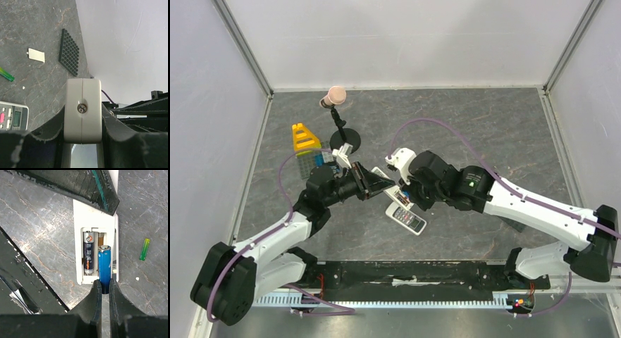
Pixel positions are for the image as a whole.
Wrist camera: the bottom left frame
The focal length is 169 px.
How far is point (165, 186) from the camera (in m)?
0.31
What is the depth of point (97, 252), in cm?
16.1
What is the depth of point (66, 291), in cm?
34.0
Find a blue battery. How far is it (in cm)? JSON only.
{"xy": [104, 267], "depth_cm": 13.3}
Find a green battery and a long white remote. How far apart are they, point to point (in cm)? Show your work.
Green battery: pixel (144, 249), depth ≈ 32.1 cm
Long white remote: pixel (95, 232), depth ≈ 14.9 cm
Gap across the image ≈ 8.0 cm
Depth gap = 32.1 - 14.9 = 17.2 cm
Straight-line distance = √(gap across the image² + depth gap²) = √(8.0² + 17.2²) = 19.0 cm
